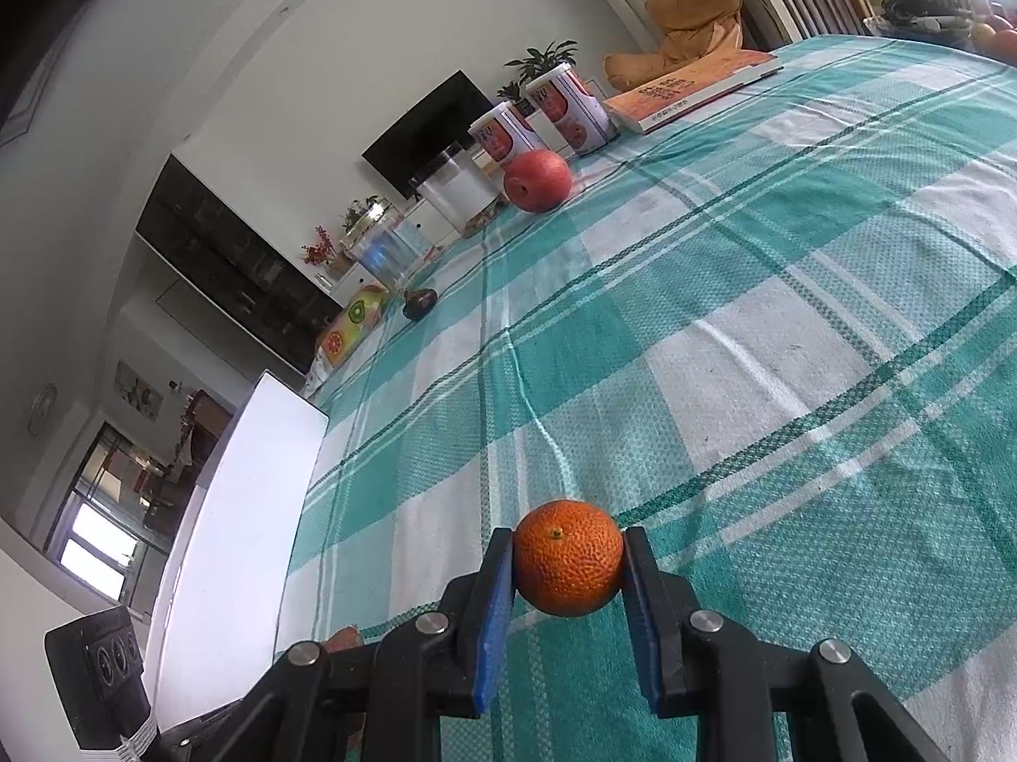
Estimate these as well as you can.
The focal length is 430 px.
Input: Which of the red apple or the small orange @ <565, 544> would a compact lightbox less easily hold for photographing? Return JSON.
Output: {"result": "the red apple"}
Input: If you need the longer item, which of the red apple or the small orange @ <565, 544> should you not choose? Return JSON.
Output: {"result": "the small orange"}
